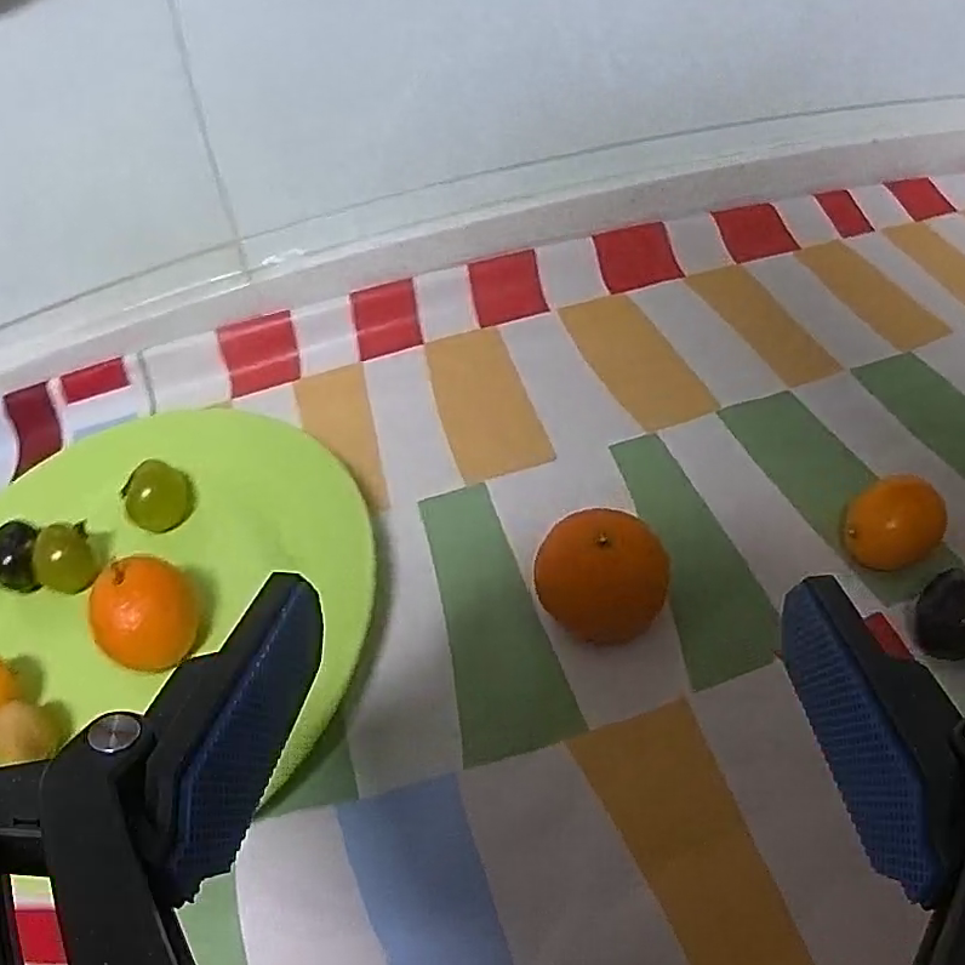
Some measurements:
Prompt: If the dark fruit near [11, 548] were turned to face the large orange near [604, 564], would it be facing to the right or left in the photo?
Response: right

Prompt: After a 90-degree clockwise rotation of the image, is the large orange near [604, 564] positioned below or above the dark fruit near [11, 548]?
Response: below

Prompt: One statement says the green plate near [280, 504] is right of the image centre; another says it is left. Which should be rejected, the first or the second?
Response: the first

